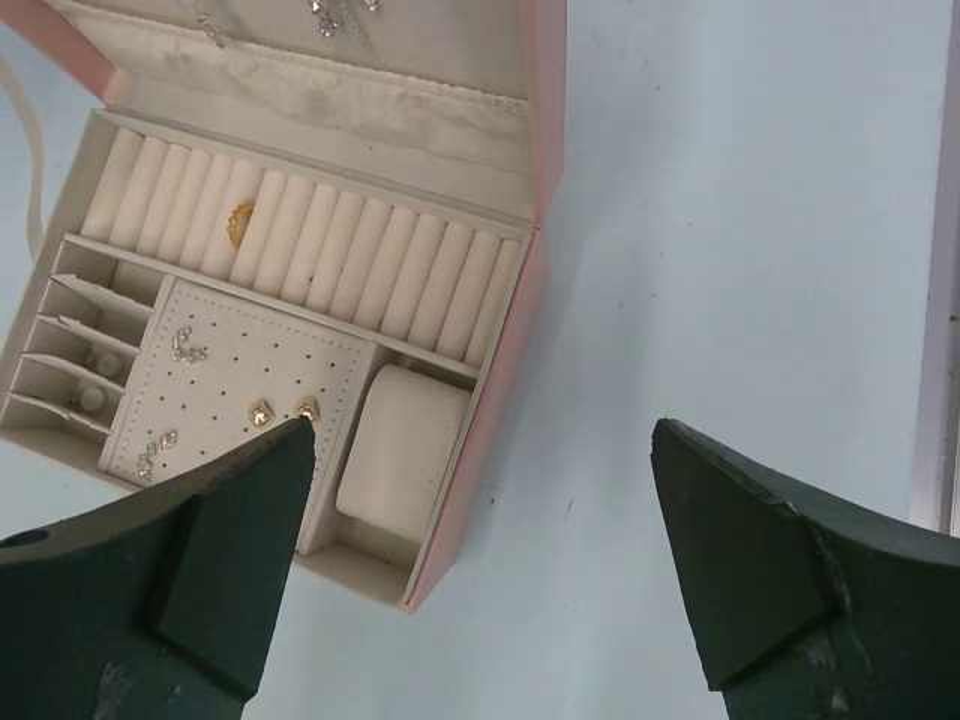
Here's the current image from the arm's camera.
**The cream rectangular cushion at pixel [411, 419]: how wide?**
approximately 41 millimeters

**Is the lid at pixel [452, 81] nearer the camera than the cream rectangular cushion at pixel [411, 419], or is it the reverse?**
the lid

